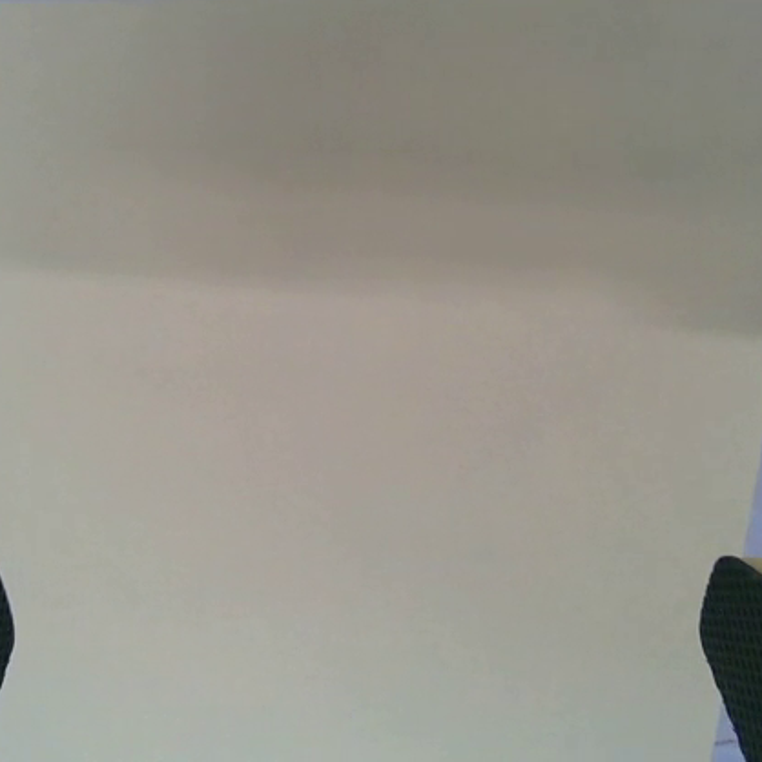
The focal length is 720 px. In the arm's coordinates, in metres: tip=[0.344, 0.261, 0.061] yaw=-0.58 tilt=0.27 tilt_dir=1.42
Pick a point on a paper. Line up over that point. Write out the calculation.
Paper: at (321, 334)
Where the gripper would land: (382, 448)
Offset right in the image ~ -0.011 m
Offset up in the image ~ 0.023 m
Image right, in the arm's axes = (cos(yaw), sin(yaw)) = (cos(-0.58), sin(-0.58)) = (0.836, -0.548)
Image up, in the arm's axes = (-sin(yaw), cos(yaw)) = (0.548, 0.836)
Move = offset right * image right + offset up * image up = -0.011 * (0.836, -0.548) + 0.023 * (0.548, 0.836) = (0.003, 0.025) m
Goal = tip + move = (0.344, 0.261) + (0.003, 0.025) = (0.347, 0.286) m
Distance to move = sqrt(0.003**2 + 0.025**2) = 0.025 m
Lined up before the move (within 0.02 m)? 0.025 >= 0.02, so no
